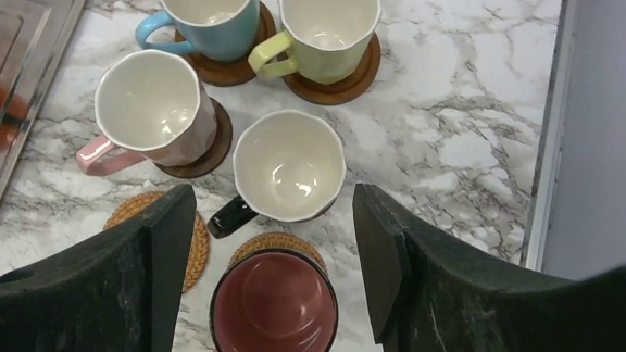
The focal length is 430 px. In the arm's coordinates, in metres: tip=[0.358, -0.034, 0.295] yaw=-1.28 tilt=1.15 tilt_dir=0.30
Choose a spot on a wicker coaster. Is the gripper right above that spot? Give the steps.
Wicker coaster: pixel (198, 256)
Spot straight below the gripper: (285, 224)
Offset right in the image: about -0.087 m
Offset up in the image: about -0.022 m
Image right, in the arm's axes = (cos(yaw), sin(yaw)) = (cos(-1.28), sin(-1.28)) = (0.287, -0.958)
Image up, in the arm's axes = (-sin(yaw), cos(yaw)) = (0.958, 0.287)
Move = offset right * image right + offset up * image up = -0.087 * (0.287, -0.958) + (-0.022) * (0.958, 0.287) = (-0.046, 0.077) m
New position = tip + move = (0.358, -0.034) + (-0.046, 0.077) = (0.312, 0.043) m
Distance to move = sqrt((-0.046)^2 + 0.077^2) = 0.090 m
Lined up (within 0.02 m)? 0.090 >= 0.02, so no
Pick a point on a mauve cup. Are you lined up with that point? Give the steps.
Mauve cup: pixel (273, 310)
Spot straight below the gripper: (285, 224)
Offset right in the image: about -0.014 m
Offset up in the image: about -0.070 m
Image right, in the arm's axes = (cos(yaw), sin(yaw)) = (cos(-1.28), sin(-1.28)) = (0.287, -0.958)
Image up, in the arm's axes = (-sin(yaw), cos(yaw)) = (0.958, 0.287)
Move = offset right * image right + offset up * image up = -0.014 * (0.287, -0.958) + (-0.070) * (0.958, 0.287) = (-0.071, -0.007) m
New position = tip + move = (0.358, -0.034) + (-0.071, -0.007) = (0.287, -0.041) m
Distance to move = sqrt((-0.071)^2 + (-0.007)^2) = 0.071 m
Lined up (within 0.02 m)? 0.071 >= 0.02, so no
